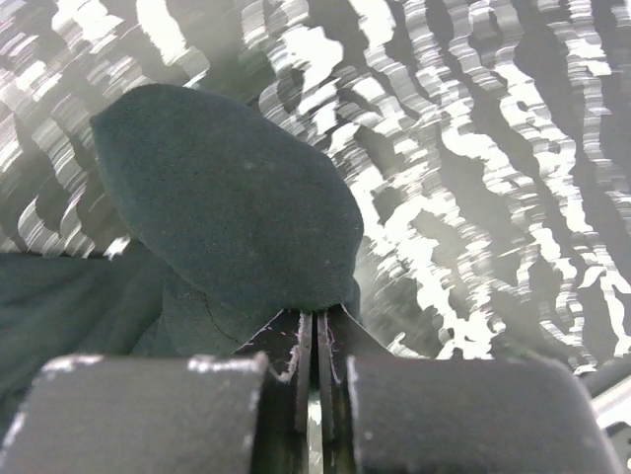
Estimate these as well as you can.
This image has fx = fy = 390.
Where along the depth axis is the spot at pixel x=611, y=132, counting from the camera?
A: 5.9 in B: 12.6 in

B

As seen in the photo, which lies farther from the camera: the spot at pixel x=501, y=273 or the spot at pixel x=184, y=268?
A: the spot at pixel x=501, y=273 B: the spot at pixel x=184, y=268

A

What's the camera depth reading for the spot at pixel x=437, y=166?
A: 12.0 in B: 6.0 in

A

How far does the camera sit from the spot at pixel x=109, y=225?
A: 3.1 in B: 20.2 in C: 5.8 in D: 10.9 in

D

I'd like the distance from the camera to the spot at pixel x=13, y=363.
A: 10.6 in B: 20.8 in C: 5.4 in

A

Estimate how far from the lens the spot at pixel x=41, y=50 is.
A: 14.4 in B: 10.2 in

B

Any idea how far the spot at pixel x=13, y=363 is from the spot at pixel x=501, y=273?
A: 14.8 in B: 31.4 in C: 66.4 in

A

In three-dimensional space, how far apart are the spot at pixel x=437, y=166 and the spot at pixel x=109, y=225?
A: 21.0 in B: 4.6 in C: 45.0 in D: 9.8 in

D

